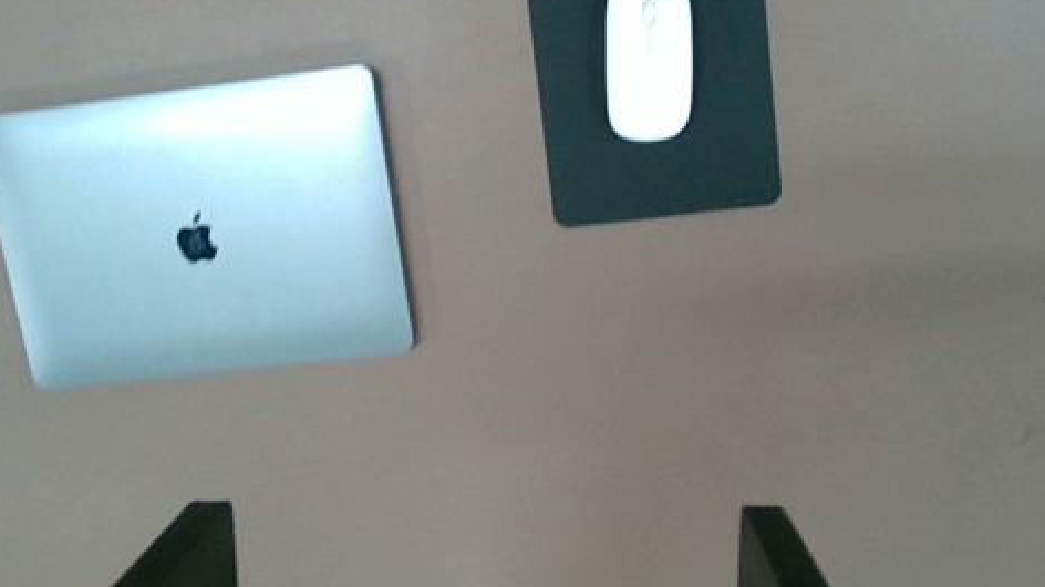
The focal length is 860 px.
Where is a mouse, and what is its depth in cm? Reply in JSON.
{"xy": [649, 3], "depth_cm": 57.7}
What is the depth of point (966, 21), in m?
0.591
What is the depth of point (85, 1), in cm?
61.9
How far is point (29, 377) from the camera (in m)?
0.669
